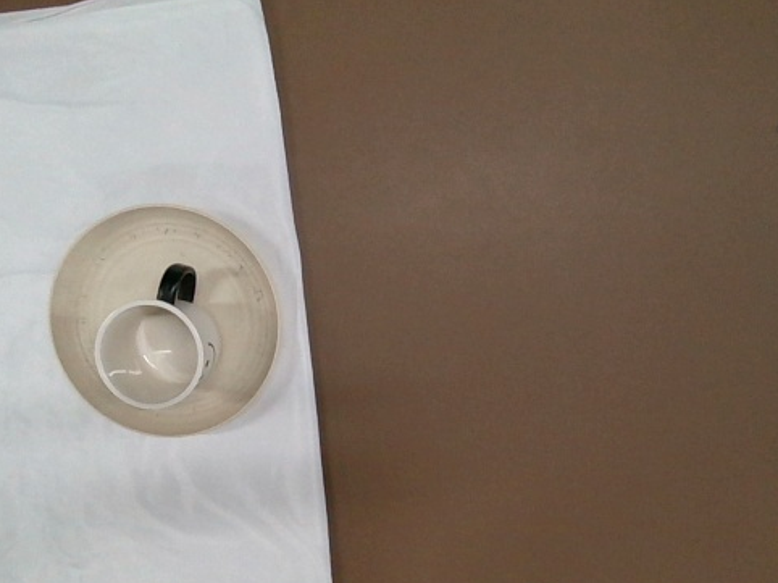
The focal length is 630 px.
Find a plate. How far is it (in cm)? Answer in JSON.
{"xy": [113, 267], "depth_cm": 61.4}
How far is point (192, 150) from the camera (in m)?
0.600
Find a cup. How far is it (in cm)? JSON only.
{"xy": [157, 346], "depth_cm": 62.7}
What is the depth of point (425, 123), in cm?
60.0
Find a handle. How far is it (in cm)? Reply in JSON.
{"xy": [178, 281], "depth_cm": 55.6}
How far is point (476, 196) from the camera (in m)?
0.610
